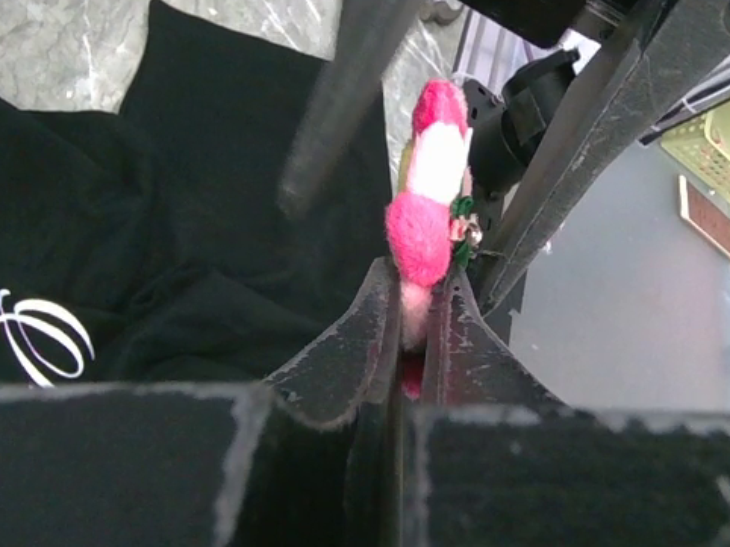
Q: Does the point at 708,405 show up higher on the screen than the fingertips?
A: no
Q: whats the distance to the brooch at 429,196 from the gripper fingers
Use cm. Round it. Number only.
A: 3
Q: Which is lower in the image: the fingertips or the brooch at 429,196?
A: the fingertips
